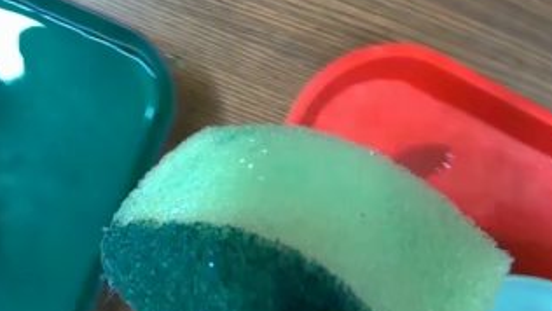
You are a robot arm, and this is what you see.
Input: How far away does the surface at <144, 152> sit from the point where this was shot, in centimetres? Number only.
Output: 24.0
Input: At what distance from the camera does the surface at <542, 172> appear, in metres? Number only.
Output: 0.263
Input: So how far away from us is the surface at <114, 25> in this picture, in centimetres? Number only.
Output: 23.4
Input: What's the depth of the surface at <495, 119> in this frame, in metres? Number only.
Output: 0.253
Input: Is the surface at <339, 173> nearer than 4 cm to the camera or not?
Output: Nope
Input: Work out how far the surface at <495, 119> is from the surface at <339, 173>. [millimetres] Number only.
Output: 204
